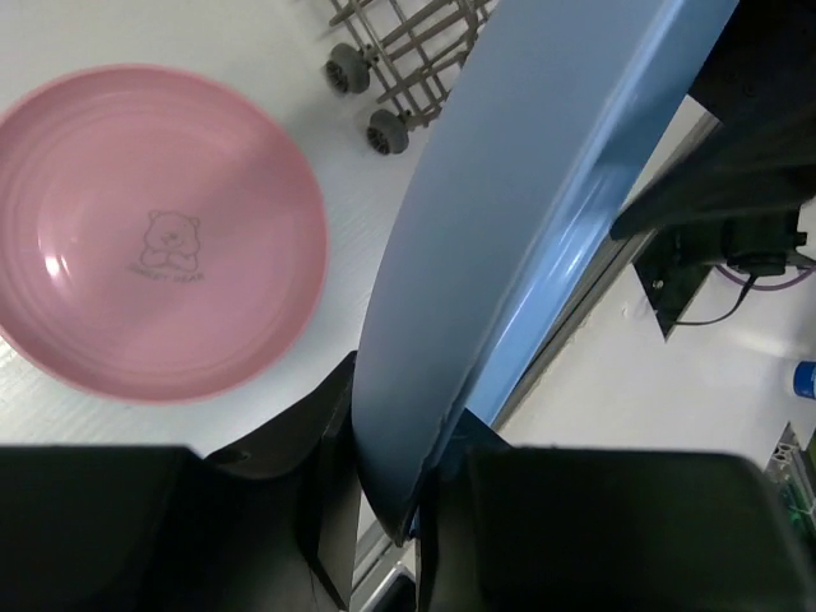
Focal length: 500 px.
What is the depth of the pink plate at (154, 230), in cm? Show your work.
True size ≈ 19.8 cm
Edge pixels: (163, 69), (163, 400)
Size in pixels = 400 - 69 = 331 px
Depth = focal length · true size / size in pixels = 500 · 19.8 / 331 = 29.9 cm
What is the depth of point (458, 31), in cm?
43.2
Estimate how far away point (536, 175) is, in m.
0.064
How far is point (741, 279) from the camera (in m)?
0.709
